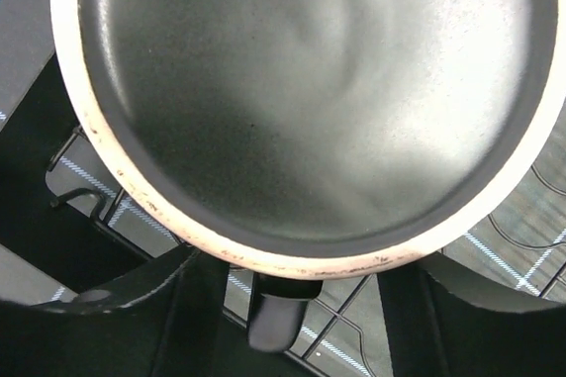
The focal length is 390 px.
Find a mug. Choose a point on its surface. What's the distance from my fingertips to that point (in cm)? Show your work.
Where the fingertips would meet: pixel (301, 223), depth: about 14.9 cm
Mug: pixel (310, 85), depth: about 8.0 cm
Ahead = object depth - fingertip depth = 8.0 - 14.9 = -6.9 cm
Right of the fingertips: about 0.3 cm
Down from the fingertips: about -3.7 cm
Straight-line distance = sqrt(ahead^2 + right^2 + down^2) = sqrt((-6.9)^2 + 0.3^2 + (-3.7)^2) = 7.8 cm
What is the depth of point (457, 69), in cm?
8.1
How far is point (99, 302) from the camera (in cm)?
7.0
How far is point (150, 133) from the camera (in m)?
0.075
